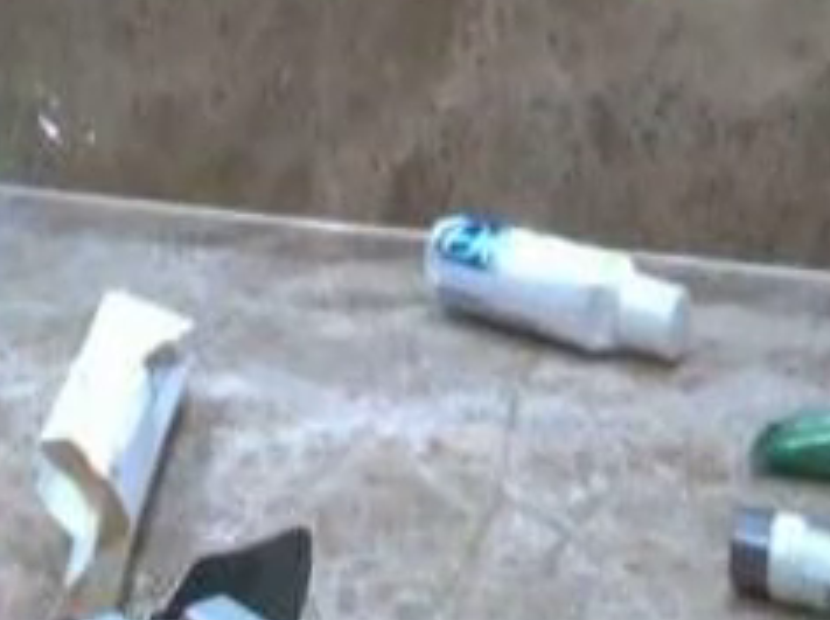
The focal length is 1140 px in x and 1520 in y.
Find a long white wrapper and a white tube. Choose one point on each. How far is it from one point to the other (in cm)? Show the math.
Long white wrapper: at (113, 415), depth ≈ 41.0 cm
White tube: at (579, 295), depth ≈ 52.5 cm
Difference across the image ≈ 17.6 cm
Depth difference = 52.5 - 41.0 = 11.5 cm
Total distance = √(difference across the image² + depth difference²) = √(17.6² + 11.5²) = 21.0 cm
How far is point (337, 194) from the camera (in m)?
0.689
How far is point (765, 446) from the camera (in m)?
0.444
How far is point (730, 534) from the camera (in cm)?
41.3
